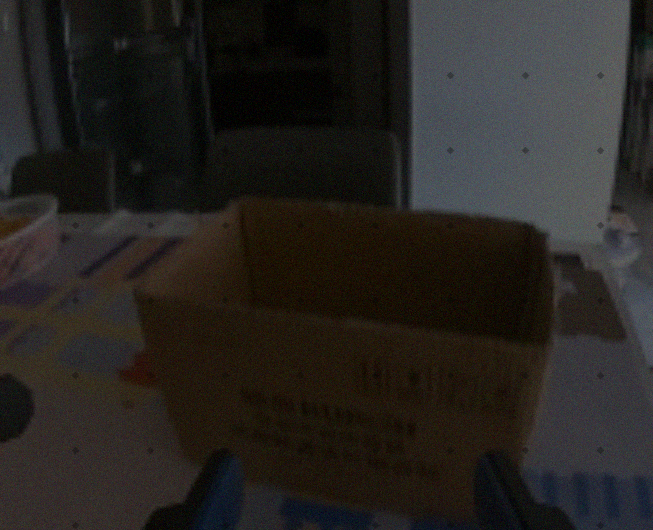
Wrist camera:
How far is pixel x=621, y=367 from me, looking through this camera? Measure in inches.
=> 16.2 inches
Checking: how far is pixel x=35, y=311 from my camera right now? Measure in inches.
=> 22.8 inches
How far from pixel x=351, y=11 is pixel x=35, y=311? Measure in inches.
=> 53.1 inches
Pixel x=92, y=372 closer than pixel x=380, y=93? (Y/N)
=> Y
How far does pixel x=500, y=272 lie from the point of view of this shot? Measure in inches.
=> 13.7 inches
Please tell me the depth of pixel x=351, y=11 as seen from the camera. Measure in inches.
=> 59.0 inches
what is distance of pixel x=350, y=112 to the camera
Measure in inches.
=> 66.4 inches
